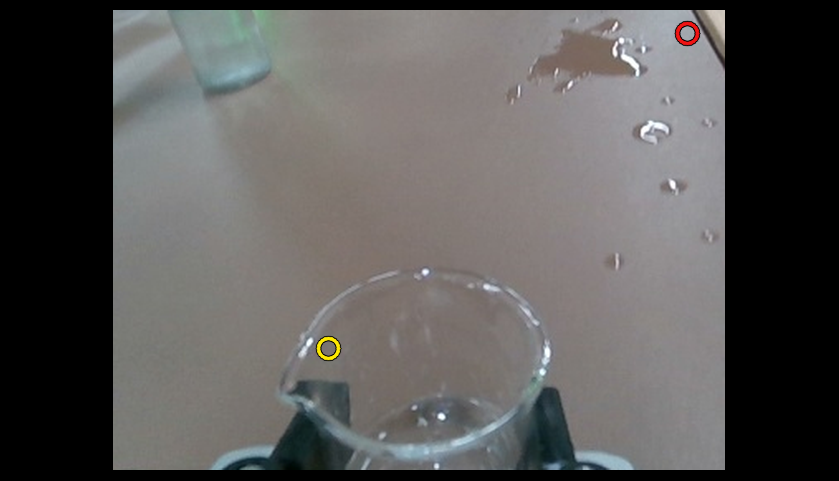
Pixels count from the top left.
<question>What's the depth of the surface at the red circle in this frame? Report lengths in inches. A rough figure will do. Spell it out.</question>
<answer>Twenty inches.</answer>
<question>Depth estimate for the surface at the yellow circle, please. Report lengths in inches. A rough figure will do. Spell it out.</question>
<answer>Six inches.</answer>
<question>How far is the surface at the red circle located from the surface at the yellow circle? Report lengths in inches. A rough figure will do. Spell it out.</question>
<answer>Nineteen inches.</answer>
